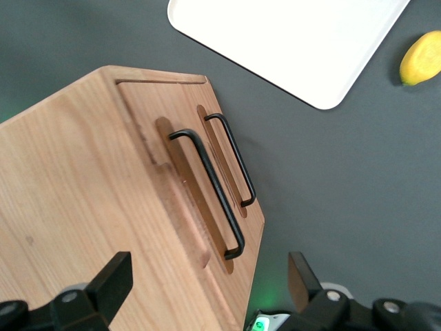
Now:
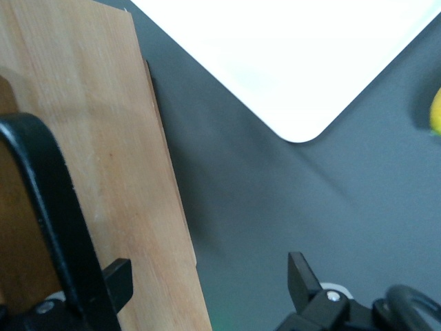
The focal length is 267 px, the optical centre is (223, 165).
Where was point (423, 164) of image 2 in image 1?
[401, 105]
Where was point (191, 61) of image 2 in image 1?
[244, 72]
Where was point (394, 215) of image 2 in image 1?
[392, 140]
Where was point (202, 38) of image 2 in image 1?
[251, 56]
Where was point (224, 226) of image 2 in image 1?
[282, 181]
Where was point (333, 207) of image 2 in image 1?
[355, 145]
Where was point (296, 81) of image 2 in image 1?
[320, 73]
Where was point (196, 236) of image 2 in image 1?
[261, 196]
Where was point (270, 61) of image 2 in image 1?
[301, 63]
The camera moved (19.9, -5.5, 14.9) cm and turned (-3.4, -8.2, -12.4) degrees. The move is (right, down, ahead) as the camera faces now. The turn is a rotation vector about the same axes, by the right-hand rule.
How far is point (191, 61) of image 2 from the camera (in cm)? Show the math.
Match in image 1: (244, 72)
Lens distortion: small
Without the rotation = (244, 72) rotated by (3.4, 8.2, 12.4) degrees = (306, 62)
Shift in x = 306 - 191 = 115 px
Pixels from centre = 306 - 223 = 83 px
Depth = (focal length · move right - pixels from centre · move ahead) / shift = (267 · 19.9 - 83 · 14.9) / 115 = (5313.3 - 1236.7) / 115 = 4076.6 / 115 = 35.4 cm
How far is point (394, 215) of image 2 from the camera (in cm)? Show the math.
Match in image 1: (392, 140)
Lens distortion: small
Without the rotation = (392, 140) rotated by (3.4, 8.2, 12.4) degrees = (455, 166)
Shift in x = 455 - 394 = 61 px
Pixels from centre = 455 - 223 = 232 px
Depth = (focal length · move right - pixels from centre · move ahead) / shift = (267 · 19.9 - 232 · 14.9) / 61 = (5313.3 - 3456.8) / 61 = 1856.5 / 61 = 30.4 cm
